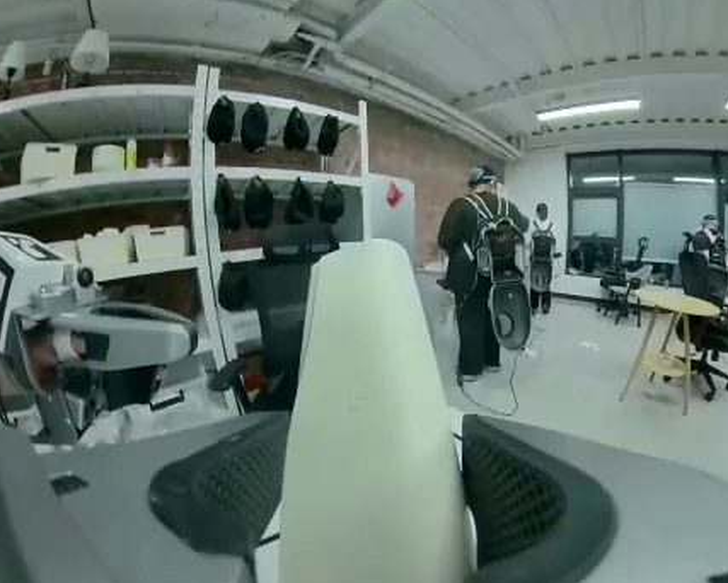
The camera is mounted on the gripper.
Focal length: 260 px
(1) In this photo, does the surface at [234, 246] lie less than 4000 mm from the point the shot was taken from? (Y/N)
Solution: Y
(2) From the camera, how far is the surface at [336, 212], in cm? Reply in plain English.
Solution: The surface at [336, 212] is at a depth of 149.7 cm.
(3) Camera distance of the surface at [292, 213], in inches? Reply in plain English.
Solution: From the lens, the surface at [292, 213] is about 53.6 in away.
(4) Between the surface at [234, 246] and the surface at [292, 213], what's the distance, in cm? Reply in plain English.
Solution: The segment joining the surface at [234, 246] and the surface at [292, 213] has a length of 56.9 cm.
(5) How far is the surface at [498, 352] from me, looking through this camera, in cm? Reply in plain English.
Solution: The camera sees the surface at [498, 352] at a depth of 182.5 cm.
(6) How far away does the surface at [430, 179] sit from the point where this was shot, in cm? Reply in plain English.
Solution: Along the camera's viewing axis, the surface at [430, 179] is 297.5 cm out.
